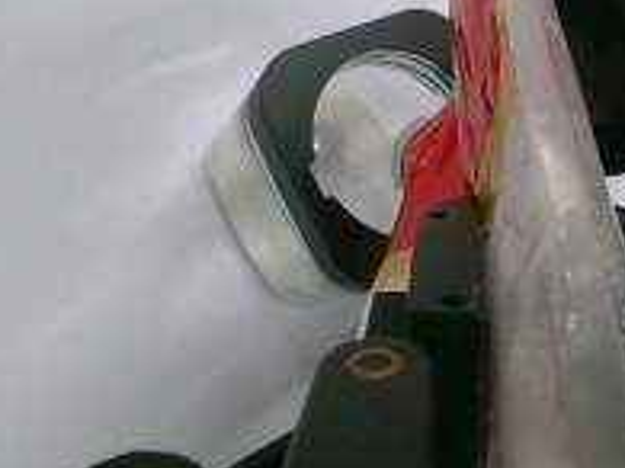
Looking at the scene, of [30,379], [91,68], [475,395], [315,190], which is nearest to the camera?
[475,395]

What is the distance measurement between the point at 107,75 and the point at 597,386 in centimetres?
23.3

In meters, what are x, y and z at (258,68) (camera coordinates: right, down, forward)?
(-0.020, -0.064, 0.282)

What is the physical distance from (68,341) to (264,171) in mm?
94

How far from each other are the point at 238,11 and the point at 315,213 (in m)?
0.12

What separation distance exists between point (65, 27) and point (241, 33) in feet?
0.20

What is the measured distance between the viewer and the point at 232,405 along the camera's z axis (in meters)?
0.26

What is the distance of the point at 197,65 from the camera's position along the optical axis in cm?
27.4

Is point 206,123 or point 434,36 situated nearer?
point 434,36

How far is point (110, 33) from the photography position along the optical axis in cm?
26.7

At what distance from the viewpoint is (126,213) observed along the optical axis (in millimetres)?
259

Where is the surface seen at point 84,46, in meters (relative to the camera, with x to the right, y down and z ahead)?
(-0.077, -0.065, 0.264)

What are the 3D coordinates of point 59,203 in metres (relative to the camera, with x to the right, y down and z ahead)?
(-0.082, -0.010, 0.254)

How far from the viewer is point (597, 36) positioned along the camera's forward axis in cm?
18.8

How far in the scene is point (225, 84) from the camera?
0.908 feet

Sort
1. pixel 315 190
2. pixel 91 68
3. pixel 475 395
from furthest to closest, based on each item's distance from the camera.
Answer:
pixel 91 68 → pixel 315 190 → pixel 475 395

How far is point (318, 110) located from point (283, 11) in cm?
5.6

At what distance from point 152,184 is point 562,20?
0.498 feet

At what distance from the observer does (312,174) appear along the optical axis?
19.5 cm

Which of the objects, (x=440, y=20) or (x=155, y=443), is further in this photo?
(x=155, y=443)

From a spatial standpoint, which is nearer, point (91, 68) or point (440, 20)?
point (440, 20)

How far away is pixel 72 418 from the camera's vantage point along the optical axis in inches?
9.65

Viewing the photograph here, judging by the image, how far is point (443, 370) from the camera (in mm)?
81
